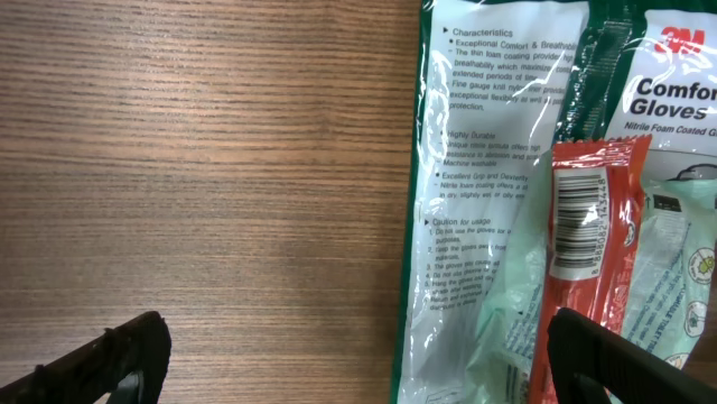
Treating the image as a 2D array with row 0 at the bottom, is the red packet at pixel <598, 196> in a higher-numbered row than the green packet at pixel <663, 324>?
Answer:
yes
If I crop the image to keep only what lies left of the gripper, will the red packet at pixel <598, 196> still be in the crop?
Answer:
no
